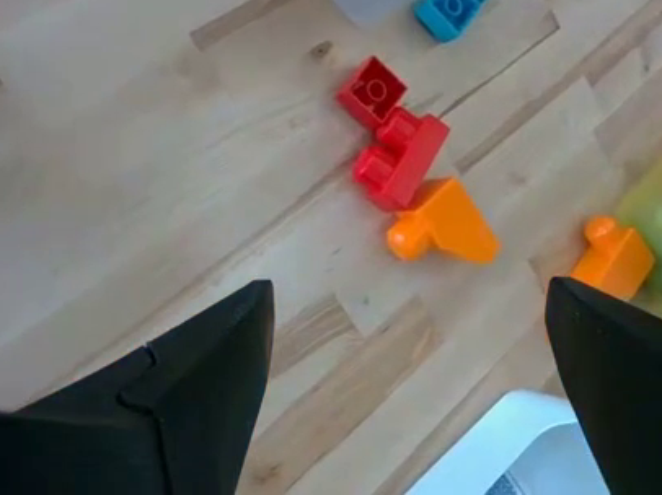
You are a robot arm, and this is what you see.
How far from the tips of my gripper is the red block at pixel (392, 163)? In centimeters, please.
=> 23.0 cm
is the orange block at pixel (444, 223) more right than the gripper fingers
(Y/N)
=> Y
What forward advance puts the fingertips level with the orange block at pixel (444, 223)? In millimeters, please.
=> 222 mm
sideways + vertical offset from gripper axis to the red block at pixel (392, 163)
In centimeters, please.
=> right by 0.5 cm, down by 3.3 cm
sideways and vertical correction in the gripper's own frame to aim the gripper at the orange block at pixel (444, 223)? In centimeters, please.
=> right by 3.9 cm, down by 7.2 cm
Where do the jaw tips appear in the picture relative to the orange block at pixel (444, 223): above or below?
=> below
